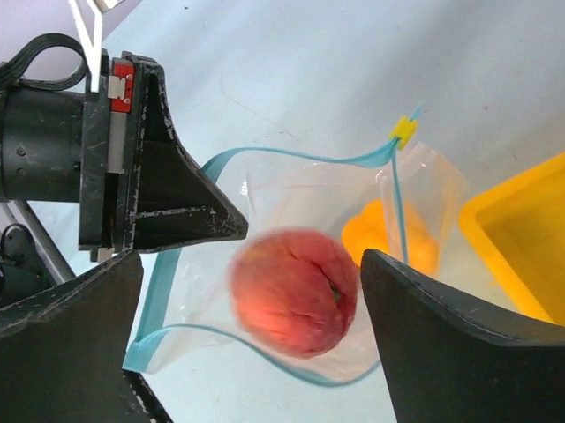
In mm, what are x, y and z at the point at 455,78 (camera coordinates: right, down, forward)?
(184, -143, 422)

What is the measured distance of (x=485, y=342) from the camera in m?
0.073

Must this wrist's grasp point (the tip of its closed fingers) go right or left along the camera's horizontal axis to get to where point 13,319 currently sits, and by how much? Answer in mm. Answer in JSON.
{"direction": "left", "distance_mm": 44}

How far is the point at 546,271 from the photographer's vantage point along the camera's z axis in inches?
13.44

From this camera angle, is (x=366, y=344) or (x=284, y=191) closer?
(x=366, y=344)

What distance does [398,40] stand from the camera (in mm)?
455

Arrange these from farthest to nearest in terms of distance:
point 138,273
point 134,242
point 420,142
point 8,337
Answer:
point 420,142
point 134,242
point 138,273
point 8,337

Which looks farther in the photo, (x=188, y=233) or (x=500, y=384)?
(x=188, y=233)

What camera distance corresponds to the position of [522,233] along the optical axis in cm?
35.6

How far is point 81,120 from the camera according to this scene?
6.73 inches

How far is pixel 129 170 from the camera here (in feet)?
0.578

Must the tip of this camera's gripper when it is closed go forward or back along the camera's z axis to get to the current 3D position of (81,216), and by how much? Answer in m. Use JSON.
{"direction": "forward", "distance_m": 0.022}

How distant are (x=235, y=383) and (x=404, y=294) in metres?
0.313

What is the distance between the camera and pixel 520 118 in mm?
392

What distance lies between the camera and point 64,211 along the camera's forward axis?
1.635ft

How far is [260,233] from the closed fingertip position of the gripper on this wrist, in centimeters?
26.8

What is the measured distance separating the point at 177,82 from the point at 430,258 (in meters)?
0.398

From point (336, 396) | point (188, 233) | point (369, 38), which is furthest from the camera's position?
point (369, 38)

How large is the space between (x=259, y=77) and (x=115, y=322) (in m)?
0.425

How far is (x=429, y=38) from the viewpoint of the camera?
44.6cm

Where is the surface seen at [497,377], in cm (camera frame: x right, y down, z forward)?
(3.8, 3.0, 7.0)

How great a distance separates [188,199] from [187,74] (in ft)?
1.191

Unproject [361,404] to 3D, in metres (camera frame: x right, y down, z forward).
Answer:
(0.070, 0.172, 0.342)

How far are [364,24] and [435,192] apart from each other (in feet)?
0.768

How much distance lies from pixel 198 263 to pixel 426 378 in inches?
13.83

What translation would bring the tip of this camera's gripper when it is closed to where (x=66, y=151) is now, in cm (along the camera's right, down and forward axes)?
(-8.8, -4.6, 2.0)

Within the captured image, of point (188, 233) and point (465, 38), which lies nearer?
point (188, 233)
